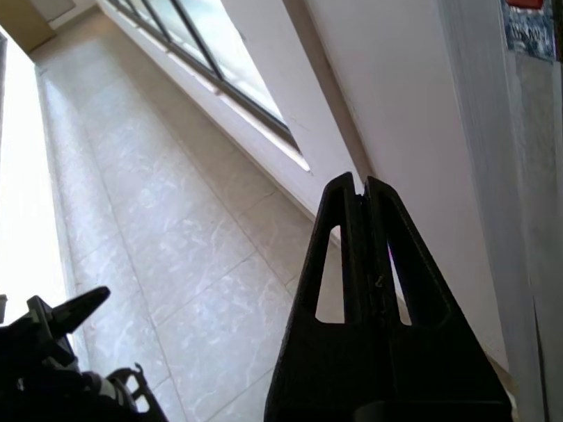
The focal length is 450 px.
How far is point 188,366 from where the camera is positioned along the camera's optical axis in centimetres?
199.8

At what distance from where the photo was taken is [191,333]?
2.112m

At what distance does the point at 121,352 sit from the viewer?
2270mm

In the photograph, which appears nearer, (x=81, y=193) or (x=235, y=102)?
(x=235, y=102)

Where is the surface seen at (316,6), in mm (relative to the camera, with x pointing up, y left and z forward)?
(375, -65, 810)

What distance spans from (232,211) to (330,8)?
72.84 inches

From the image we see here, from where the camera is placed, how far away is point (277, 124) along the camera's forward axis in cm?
187.3

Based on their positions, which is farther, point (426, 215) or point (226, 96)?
point (226, 96)

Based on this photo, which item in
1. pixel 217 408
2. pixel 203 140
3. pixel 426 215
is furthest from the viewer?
pixel 203 140

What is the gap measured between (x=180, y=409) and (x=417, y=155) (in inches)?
60.12

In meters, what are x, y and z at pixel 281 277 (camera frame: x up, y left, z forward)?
(-0.298, -0.002, 2.062)

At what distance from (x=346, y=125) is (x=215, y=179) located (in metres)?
1.882

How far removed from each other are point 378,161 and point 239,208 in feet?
5.180

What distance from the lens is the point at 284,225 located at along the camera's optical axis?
89.68 inches

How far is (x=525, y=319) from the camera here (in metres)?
0.295

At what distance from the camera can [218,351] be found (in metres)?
1.965

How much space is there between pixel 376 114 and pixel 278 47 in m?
0.320

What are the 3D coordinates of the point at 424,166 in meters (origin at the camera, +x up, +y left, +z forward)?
(0.085, -0.270, 0.831)

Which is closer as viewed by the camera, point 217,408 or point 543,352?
point 543,352

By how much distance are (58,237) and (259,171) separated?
5.289 feet

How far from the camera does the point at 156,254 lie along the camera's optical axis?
8.634ft

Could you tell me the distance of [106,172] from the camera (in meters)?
3.657

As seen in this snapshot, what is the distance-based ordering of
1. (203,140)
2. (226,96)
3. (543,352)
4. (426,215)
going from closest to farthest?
(543,352) → (426,215) → (226,96) → (203,140)
